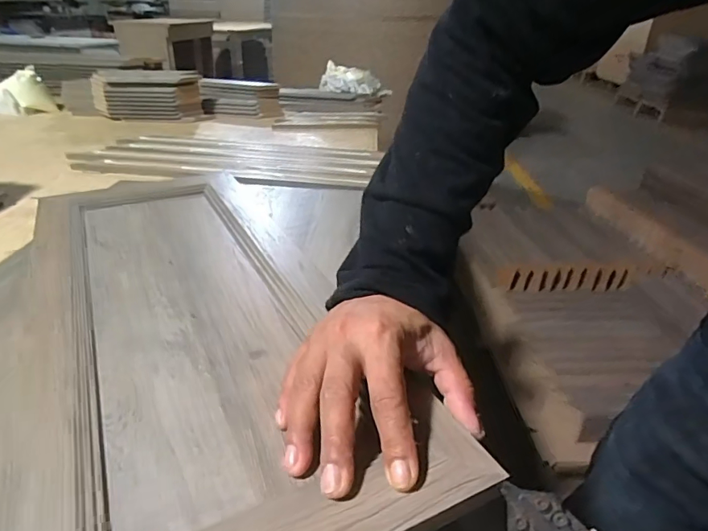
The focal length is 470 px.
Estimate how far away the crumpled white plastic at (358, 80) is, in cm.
132.0
